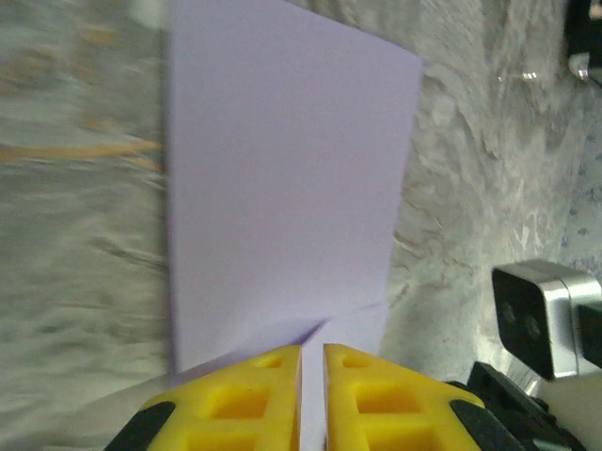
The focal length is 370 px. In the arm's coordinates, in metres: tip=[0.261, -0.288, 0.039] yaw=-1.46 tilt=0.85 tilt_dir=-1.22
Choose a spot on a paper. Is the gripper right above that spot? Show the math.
Paper: at (292, 108)
Where the gripper would land: (245, 328)
Error right in the picture ≈ 0.019 m
Error up in the picture ≈ 0.063 m
Picture right, in the arm's axes = (cos(yaw), sin(yaw)) = (cos(-1.46), sin(-1.46)) = (0.111, -0.994)
Picture up, in the arm's axes = (-sin(yaw), cos(yaw)) = (0.994, 0.111)
Move = error right × picture right + error up × picture up = 0.019 × (0.111, -0.994) + 0.063 × (0.994, 0.111) = (0.065, -0.012) m
Target = tip + move = (0.261, -0.288) + (0.065, -0.012) = (0.326, -0.300) m
Length of the move = √(0.065² + (-0.012)²) = 0.066 m
Lined up (within 0.02 m)? 0.066 ≥ 0.02, so no
